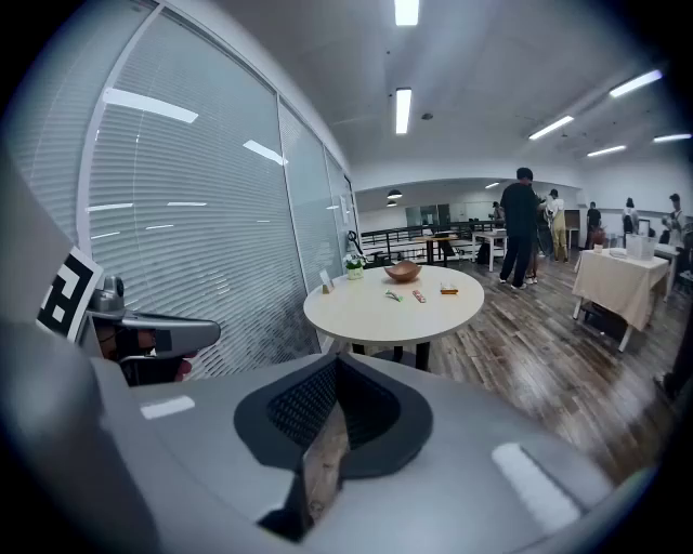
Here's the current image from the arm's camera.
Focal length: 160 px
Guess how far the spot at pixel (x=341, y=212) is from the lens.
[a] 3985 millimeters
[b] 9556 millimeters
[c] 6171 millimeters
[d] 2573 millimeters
[d]
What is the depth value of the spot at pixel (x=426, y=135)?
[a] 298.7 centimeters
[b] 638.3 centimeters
[a]
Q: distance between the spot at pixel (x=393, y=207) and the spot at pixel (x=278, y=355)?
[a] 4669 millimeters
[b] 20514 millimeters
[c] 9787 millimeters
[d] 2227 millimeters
[a]
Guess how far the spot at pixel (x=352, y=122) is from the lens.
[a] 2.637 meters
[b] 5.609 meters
[a]
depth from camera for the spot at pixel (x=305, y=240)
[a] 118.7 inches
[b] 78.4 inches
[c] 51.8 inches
[c]
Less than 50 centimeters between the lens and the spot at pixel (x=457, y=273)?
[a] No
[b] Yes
[a]
